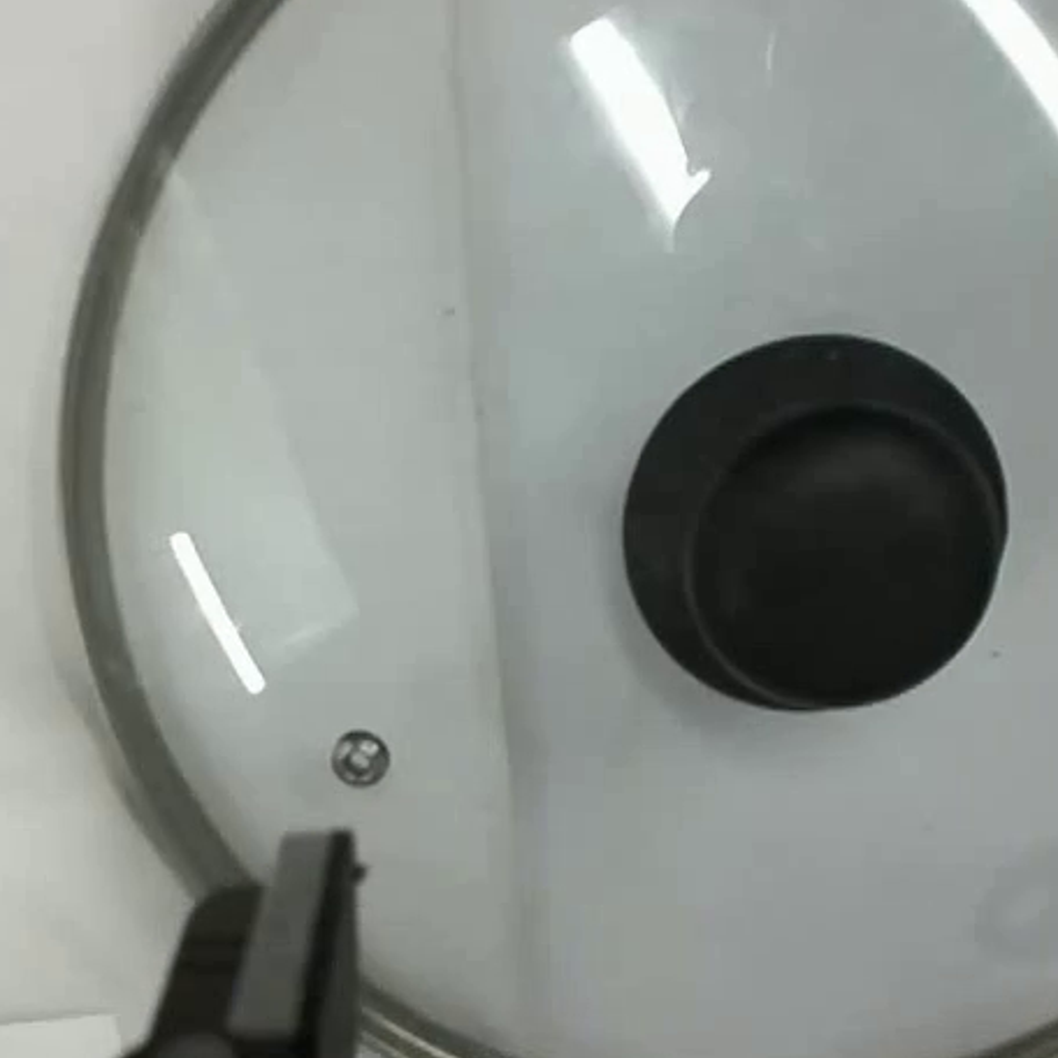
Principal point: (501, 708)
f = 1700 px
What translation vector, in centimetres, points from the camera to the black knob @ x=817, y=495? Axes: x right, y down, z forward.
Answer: (4.5, -2.9, 23.4)
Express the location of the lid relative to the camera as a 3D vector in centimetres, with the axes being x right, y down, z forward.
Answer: (4.5, -5.3, 25.1)
